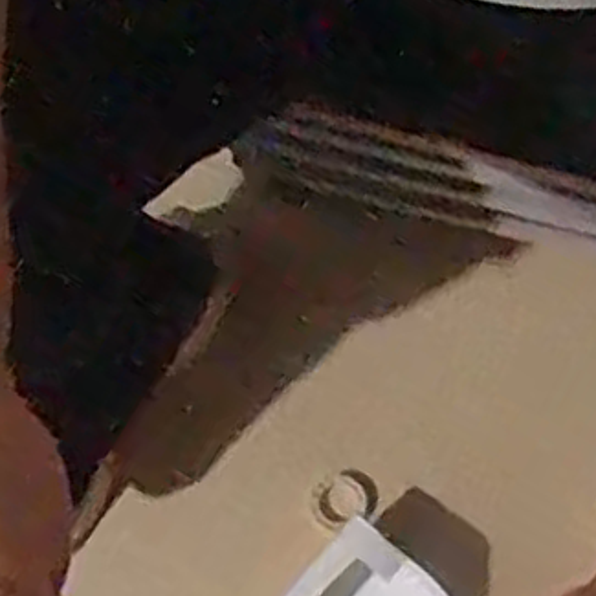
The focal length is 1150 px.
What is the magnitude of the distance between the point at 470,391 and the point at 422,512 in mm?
87

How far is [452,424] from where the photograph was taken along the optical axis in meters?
0.758

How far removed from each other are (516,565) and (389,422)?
123mm

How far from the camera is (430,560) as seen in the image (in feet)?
2.405

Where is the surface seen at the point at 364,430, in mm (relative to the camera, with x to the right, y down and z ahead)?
(44, 87, 756)

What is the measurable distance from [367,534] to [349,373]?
12.9cm

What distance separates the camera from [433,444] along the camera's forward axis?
2.476 ft

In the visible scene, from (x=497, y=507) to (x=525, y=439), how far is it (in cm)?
4.9

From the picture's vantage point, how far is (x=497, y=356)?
769mm

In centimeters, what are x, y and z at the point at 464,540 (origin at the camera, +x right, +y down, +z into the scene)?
(10.8, 15.7, 73.7)

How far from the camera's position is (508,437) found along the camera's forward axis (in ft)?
2.477

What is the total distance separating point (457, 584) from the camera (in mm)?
728

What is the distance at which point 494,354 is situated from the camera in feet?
2.521

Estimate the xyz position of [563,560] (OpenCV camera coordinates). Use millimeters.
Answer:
(170, 168, 725)

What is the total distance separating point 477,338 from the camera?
2.528 feet

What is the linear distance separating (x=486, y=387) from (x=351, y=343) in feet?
0.314

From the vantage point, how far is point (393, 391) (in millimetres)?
762

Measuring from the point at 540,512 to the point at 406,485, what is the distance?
0.292ft
